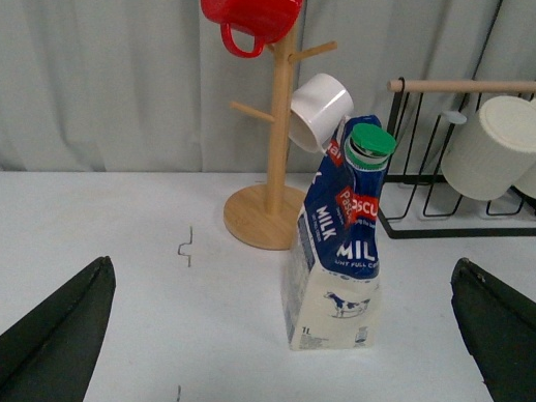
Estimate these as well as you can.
sideways + vertical offset from gripper axis to the milk
62 millimetres right, 134 millimetres down.
Give me the range from the camera to the milk.
~296 millimetres.
